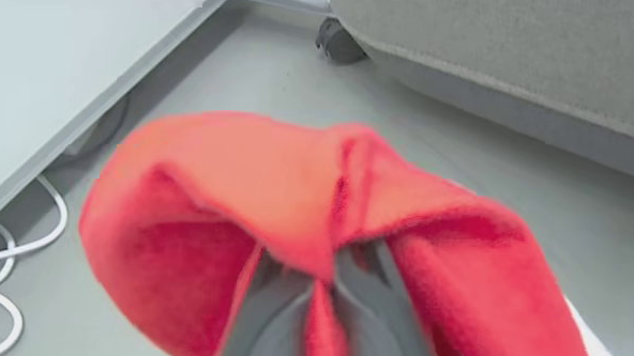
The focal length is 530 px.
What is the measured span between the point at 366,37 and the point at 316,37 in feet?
0.64

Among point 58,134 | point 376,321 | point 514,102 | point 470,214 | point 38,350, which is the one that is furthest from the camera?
point 58,134

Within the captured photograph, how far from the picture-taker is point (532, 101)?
15.31 inches

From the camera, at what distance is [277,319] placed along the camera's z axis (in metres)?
0.07

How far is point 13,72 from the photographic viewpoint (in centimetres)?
48.5

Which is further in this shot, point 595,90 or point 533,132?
point 533,132

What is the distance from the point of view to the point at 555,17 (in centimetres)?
32.3

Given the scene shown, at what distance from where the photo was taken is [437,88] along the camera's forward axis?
1.546ft

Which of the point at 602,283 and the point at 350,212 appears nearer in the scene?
the point at 350,212

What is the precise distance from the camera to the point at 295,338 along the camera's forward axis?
0.07 metres

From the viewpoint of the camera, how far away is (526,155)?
1.645 ft

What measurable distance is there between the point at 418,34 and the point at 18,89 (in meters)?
0.37

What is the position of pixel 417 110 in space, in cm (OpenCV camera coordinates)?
(11.0, -7.4, 56.8)

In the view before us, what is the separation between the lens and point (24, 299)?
530 mm

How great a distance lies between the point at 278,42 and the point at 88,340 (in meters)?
0.41

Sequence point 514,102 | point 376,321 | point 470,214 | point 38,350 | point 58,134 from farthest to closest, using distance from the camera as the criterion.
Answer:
point 58,134
point 38,350
point 514,102
point 470,214
point 376,321

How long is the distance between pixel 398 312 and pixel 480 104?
16.04 inches

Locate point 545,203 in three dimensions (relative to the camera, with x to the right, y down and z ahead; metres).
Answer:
(0.208, 0.023, 0.466)

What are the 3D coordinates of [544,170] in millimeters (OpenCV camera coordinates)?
(216, -7, 487)

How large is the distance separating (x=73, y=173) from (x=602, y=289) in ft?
1.84

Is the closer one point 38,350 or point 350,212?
point 350,212

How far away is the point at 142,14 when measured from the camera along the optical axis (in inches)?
22.62

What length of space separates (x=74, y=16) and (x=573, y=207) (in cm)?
50.2
